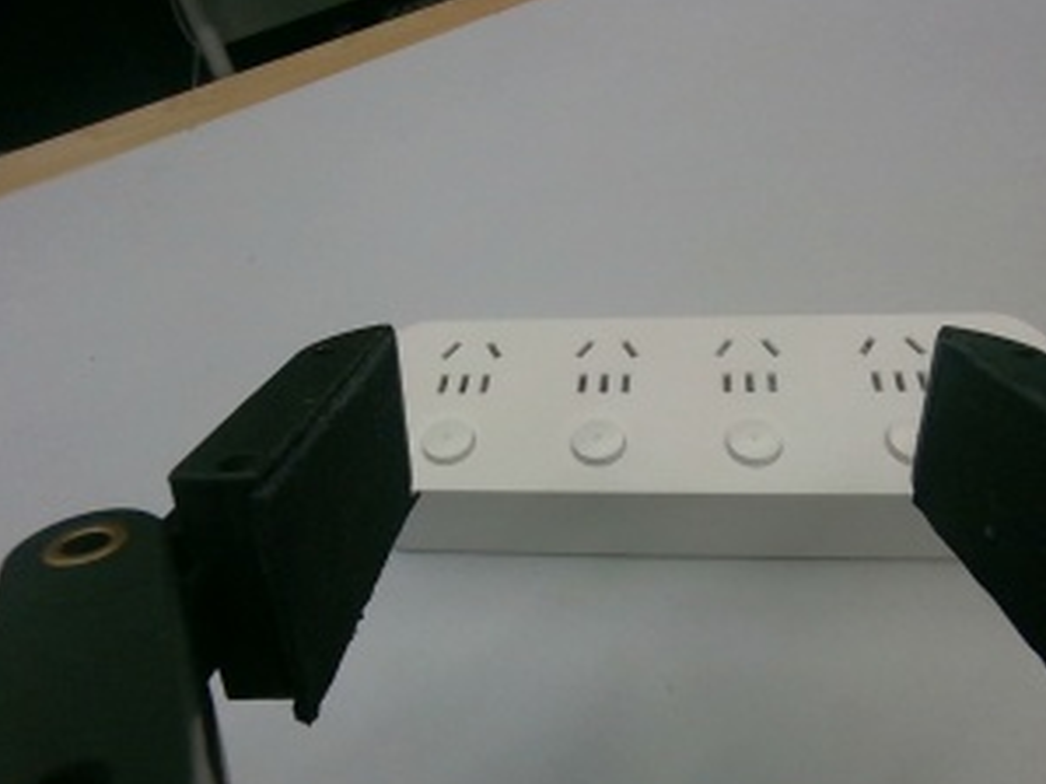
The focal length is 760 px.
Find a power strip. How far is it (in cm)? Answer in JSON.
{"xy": [624, 435], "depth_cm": 20.7}
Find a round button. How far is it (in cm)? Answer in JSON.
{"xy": [753, 439], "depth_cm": 20.2}
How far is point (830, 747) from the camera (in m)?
0.178
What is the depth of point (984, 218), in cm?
30.8
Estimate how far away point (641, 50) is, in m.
0.444
